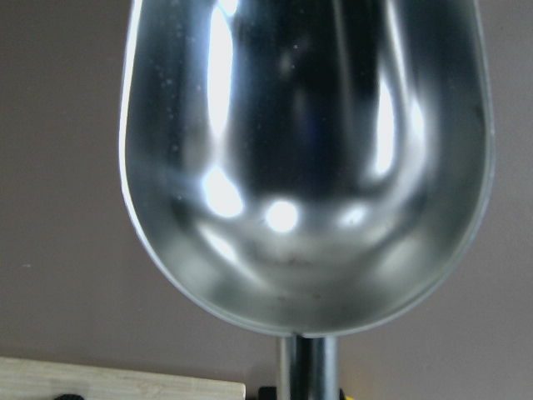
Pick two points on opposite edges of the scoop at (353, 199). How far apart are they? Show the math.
Physical span ≈ 12.2 cm
Edges: (125, 199), (486, 199)
Span in pixels = 486 - 125 = 361 px
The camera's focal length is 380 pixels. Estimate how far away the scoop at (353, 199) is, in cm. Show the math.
Depth = focal length · physical span / span in pixels = 380 · 12.2 / 361 = 12.8 cm
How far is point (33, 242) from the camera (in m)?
0.32
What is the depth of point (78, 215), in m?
0.31
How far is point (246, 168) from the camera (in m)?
0.13
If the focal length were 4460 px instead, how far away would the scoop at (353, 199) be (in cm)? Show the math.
Depth = focal length · physical span / span in pixels = 4460 · 12.2 / 361 = 150.7 cm
